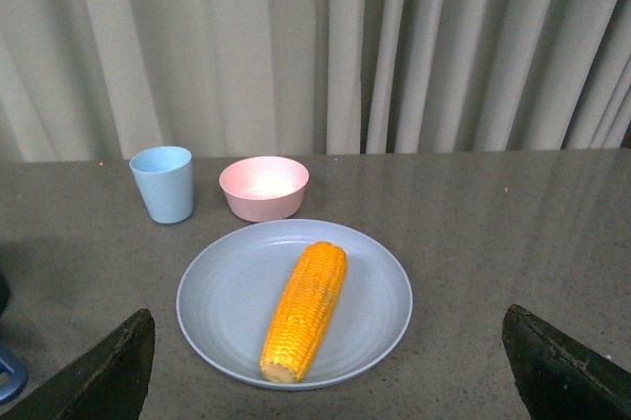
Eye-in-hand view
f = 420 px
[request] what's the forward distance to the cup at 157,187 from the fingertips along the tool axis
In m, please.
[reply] Roughly 0.385 m ahead of the tips.
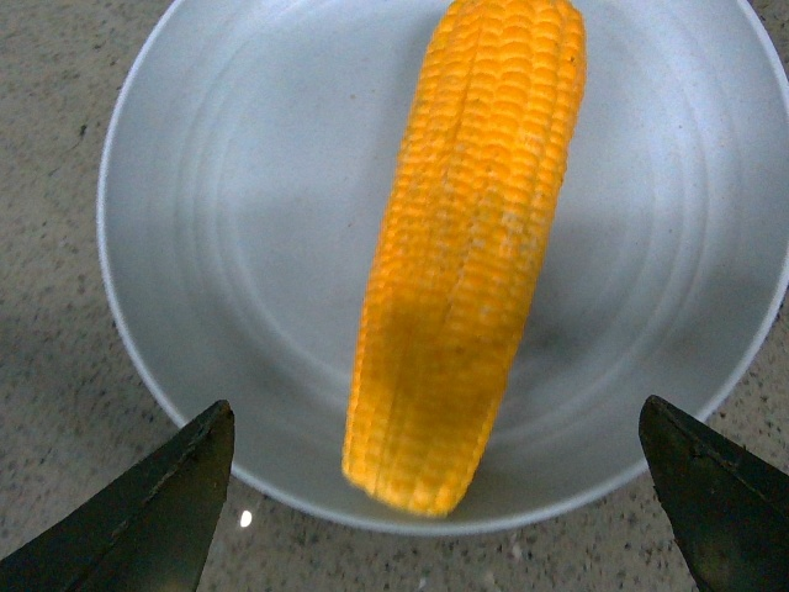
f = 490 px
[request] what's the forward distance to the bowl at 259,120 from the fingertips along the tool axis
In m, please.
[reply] Roughly 0.120 m ahead of the tips.
